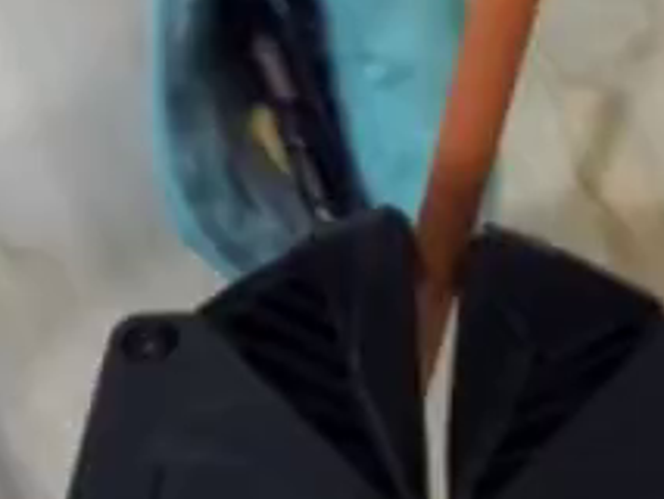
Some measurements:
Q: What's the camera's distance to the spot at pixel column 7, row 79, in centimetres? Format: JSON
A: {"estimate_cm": 43.9}
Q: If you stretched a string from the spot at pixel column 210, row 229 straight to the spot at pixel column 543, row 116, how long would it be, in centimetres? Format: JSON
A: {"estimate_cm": 13.6}
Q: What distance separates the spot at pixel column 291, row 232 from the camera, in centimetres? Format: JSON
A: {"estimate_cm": 37.8}
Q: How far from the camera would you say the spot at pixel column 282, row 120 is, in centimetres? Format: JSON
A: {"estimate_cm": 38.4}
